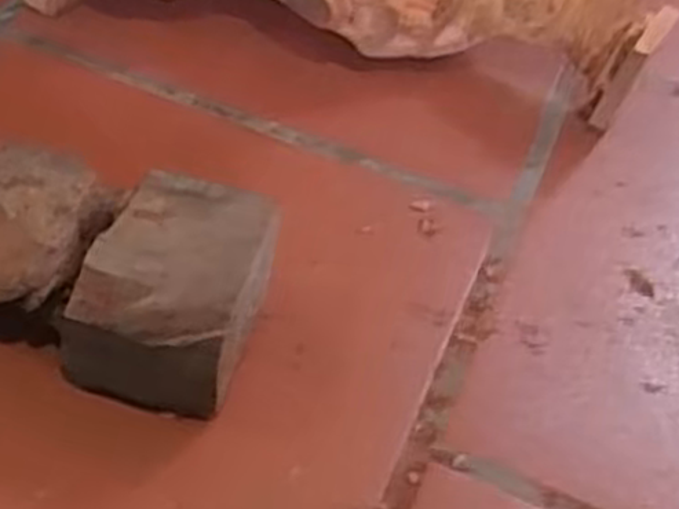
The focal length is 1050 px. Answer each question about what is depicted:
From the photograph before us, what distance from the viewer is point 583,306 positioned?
81.1 centimetres

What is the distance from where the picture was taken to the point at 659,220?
0.892 metres

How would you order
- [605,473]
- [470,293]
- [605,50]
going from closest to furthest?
1. [605,473]
2. [470,293]
3. [605,50]

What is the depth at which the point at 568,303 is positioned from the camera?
2.664 ft

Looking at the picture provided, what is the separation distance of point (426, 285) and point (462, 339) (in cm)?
5.0

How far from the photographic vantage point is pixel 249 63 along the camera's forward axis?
993mm

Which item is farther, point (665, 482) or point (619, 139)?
point (619, 139)

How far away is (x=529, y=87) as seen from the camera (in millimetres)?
971

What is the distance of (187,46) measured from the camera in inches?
38.86

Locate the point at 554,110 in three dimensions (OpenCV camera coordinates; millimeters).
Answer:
(190, -131, 973)

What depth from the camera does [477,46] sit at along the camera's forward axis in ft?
3.168

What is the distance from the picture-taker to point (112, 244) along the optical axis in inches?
26.19

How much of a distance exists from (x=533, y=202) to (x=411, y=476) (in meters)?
0.301

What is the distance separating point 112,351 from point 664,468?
1.200 ft

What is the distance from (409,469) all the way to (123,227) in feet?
0.794

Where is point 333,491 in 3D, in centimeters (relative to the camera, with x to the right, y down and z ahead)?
(-0.5, 14.6, 66.4)

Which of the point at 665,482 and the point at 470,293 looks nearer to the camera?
the point at 665,482

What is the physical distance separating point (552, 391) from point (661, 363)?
8.8 centimetres

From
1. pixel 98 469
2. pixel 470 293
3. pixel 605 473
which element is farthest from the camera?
pixel 470 293

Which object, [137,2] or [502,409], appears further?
[137,2]

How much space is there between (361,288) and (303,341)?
0.067 metres

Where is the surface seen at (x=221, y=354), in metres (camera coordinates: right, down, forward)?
(-0.073, 0.061, 0.645)

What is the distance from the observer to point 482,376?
757 mm
